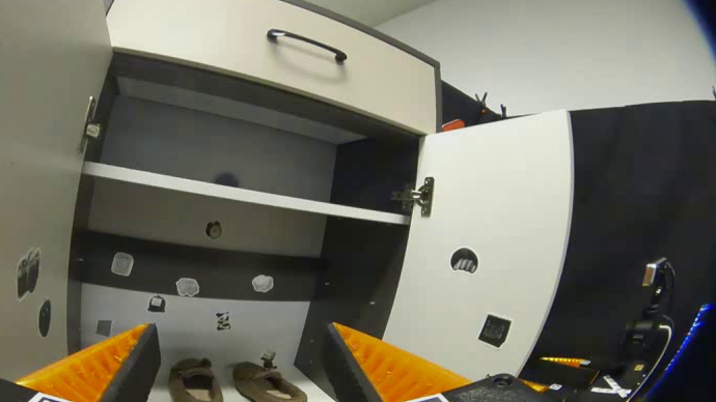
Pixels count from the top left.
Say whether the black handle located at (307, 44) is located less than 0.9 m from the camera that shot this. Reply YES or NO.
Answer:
YES
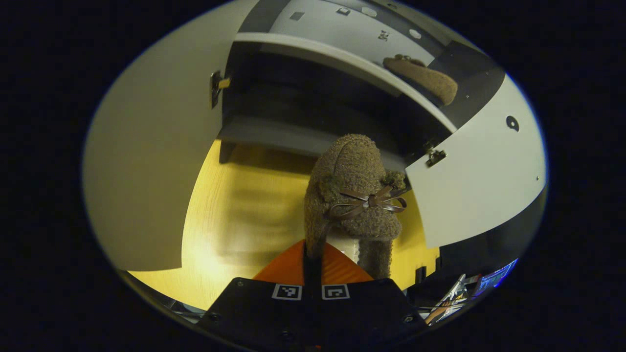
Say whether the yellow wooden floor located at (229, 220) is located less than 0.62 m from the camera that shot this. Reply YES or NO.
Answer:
YES
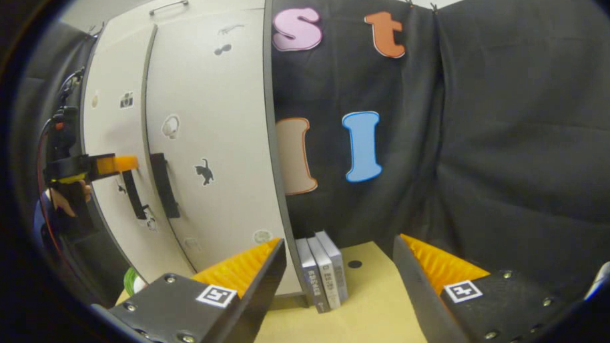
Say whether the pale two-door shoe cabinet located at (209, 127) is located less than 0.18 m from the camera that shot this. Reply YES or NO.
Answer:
NO
